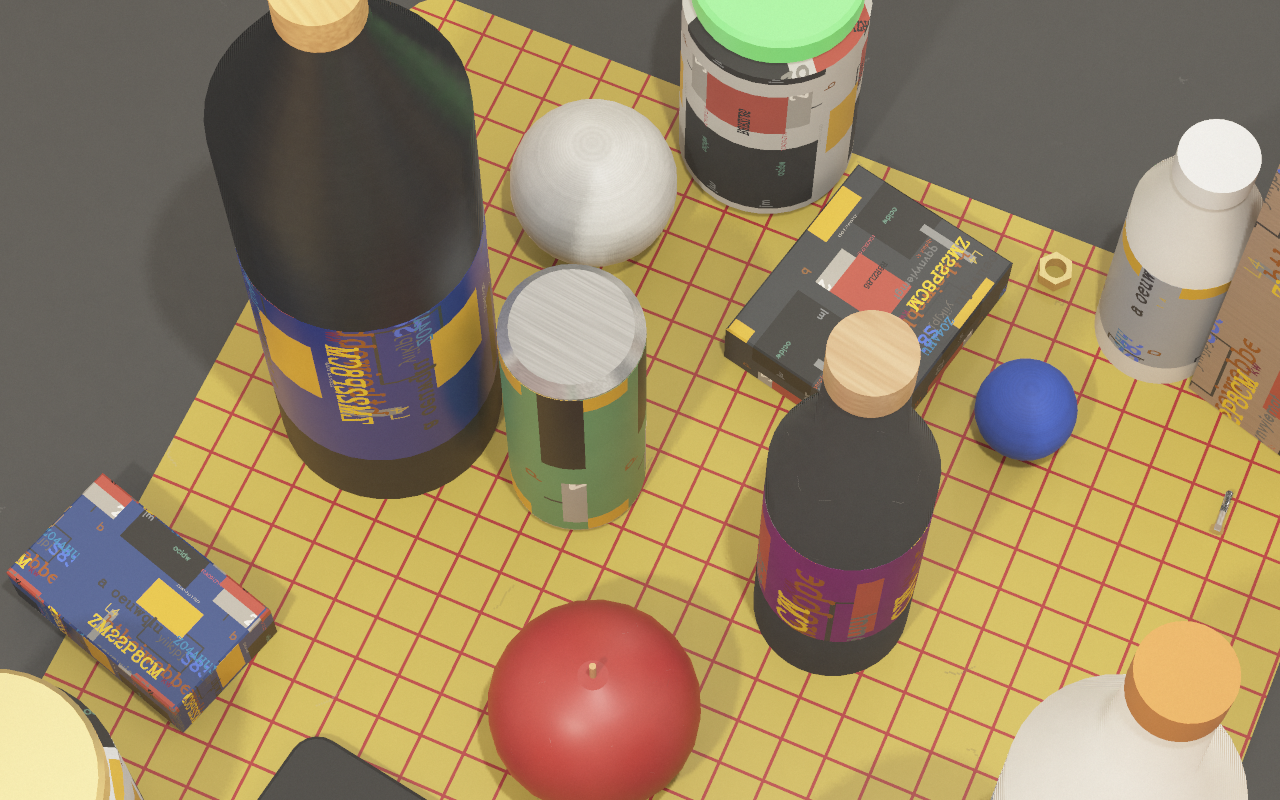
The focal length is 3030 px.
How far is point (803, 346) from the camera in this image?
3.881ft

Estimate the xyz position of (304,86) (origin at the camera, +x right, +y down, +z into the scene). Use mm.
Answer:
(-104, -97, 940)

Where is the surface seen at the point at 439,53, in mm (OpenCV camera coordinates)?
(-65, -112, 982)

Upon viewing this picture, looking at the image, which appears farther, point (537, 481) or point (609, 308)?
point (537, 481)

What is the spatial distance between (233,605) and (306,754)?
0.062m

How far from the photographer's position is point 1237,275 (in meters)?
1.110

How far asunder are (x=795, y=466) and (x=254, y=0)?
15.22 inches

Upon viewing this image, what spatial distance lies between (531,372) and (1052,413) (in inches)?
8.69

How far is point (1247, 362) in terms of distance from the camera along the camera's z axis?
1.154 metres

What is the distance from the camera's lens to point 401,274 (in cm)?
101.2

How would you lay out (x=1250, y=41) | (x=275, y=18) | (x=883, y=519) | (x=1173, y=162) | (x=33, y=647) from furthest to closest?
(x=1250, y=41)
(x=33, y=647)
(x=1173, y=162)
(x=883, y=519)
(x=275, y=18)

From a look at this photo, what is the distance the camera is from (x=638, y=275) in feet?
4.020

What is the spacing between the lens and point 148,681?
1128 millimetres

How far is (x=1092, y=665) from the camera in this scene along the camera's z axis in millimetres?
1159

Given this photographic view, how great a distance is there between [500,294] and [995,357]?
20.0cm

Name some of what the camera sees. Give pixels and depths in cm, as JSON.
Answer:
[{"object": "can", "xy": [574, 394], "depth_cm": 106.0}, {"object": "bottle", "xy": [847, 504], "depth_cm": 101.5}]

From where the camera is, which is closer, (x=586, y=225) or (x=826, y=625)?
(x=826, y=625)

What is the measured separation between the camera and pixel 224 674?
1.144 m
